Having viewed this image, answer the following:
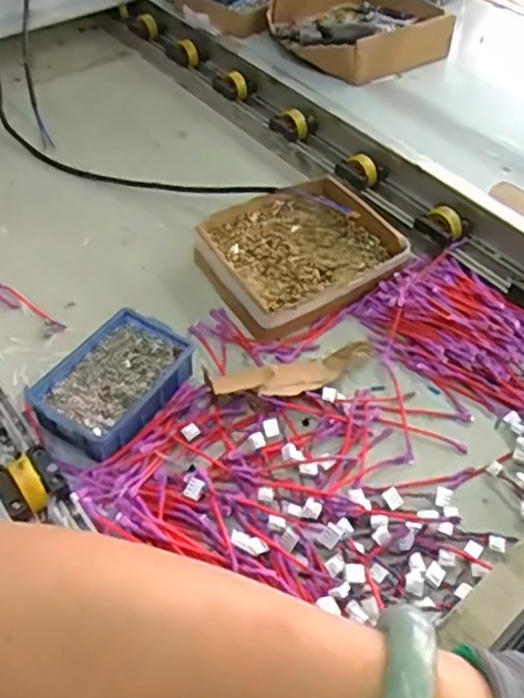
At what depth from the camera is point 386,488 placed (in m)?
0.632

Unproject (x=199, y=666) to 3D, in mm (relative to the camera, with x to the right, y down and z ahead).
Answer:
(-21, 110, 243)

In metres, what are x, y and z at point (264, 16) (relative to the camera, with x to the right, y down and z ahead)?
(0.004, -0.532, 1.024)

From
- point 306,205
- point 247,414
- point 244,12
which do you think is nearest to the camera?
point 247,414

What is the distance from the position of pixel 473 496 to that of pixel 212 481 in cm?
24.4

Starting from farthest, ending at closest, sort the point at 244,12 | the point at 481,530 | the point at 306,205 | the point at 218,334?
the point at 244,12 → the point at 306,205 → the point at 218,334 → the point at 481,530

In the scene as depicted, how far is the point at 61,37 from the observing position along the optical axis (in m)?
1.117

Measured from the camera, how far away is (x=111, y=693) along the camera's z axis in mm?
250

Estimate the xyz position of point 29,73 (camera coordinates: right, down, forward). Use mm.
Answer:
(-375, -444, 1052)

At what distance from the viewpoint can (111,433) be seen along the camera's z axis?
62.9 centimetres

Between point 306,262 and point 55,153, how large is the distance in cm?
48.4

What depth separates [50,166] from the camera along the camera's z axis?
0.998 metres

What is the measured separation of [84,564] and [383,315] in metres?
0.564

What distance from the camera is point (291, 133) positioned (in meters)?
0.932

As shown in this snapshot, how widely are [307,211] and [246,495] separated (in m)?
0.383

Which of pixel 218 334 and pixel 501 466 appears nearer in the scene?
pixel 501 466

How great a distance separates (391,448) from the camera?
2.188 ft

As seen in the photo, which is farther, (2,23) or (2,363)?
(2,23)

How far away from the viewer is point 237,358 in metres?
0.750

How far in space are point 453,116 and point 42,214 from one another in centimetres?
57.6

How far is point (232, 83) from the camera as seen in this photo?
1.012m

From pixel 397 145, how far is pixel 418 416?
38.1cm

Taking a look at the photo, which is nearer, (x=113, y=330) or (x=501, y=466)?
(x=501, y=466)
